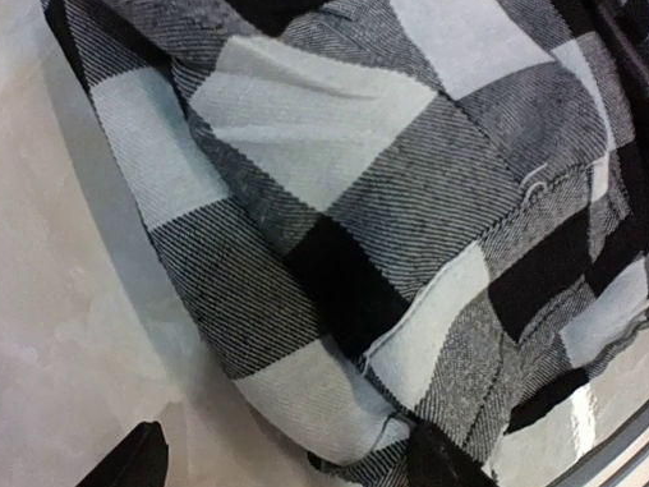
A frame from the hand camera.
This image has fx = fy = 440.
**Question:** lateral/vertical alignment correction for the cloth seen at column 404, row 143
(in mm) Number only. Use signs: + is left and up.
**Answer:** (-25, 64)

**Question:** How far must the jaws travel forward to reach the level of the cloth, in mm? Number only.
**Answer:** 27

